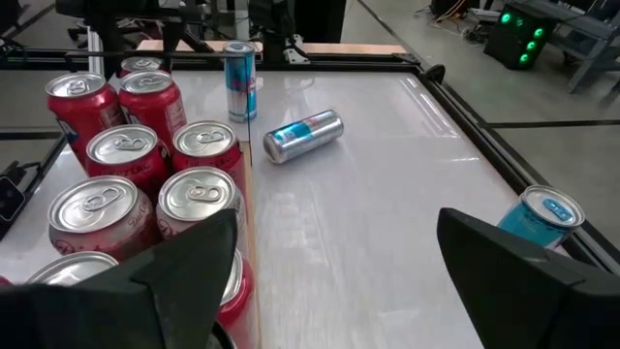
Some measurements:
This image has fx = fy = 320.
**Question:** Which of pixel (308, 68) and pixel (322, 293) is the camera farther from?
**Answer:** pixel (308, 68)

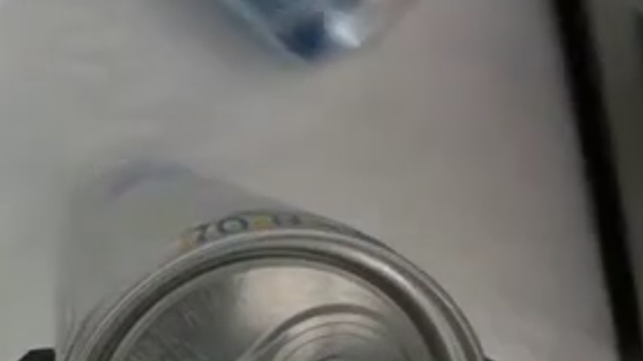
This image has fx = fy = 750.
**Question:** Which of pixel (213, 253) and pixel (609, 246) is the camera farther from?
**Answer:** pixel (609, 246)

